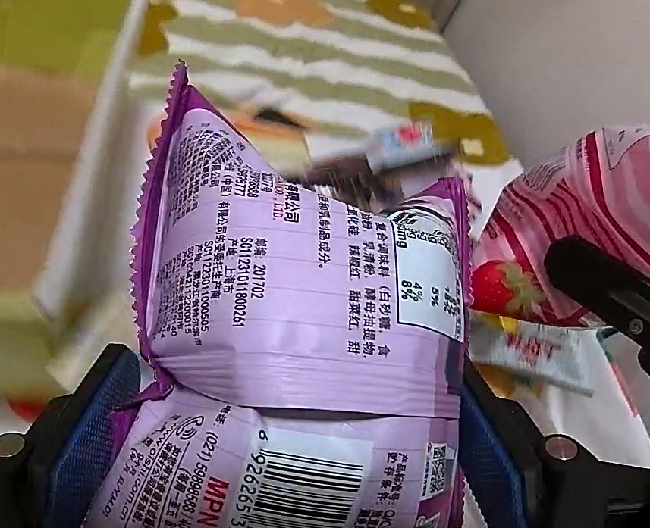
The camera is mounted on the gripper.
### farther from camera: point 252,5 than point 116,7? True or false?
true

### distance from point 252,5 to point 116,7? Round it.
25 inches

### Depth check: which is nearer the camera, point 513,85 or point 209,4?
point 209,4

### Distance, point 117,470 to point 52,167? Round it.
11 inches

### Depth check: which is nearer the camera, point 52,167 or point 168,311?
point 168,311

### Distance between point 168,311 and point 209,4 please
Round it.
35 inches

### Given 7.9 inches, is point 117,470 nearer the camera than that? True or false?
true

